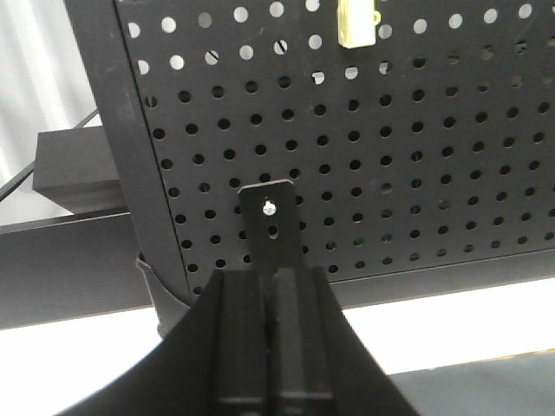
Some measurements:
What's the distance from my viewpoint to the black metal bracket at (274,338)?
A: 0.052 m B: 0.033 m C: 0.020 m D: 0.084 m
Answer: D
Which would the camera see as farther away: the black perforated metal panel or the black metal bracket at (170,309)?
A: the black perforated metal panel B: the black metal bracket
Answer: B
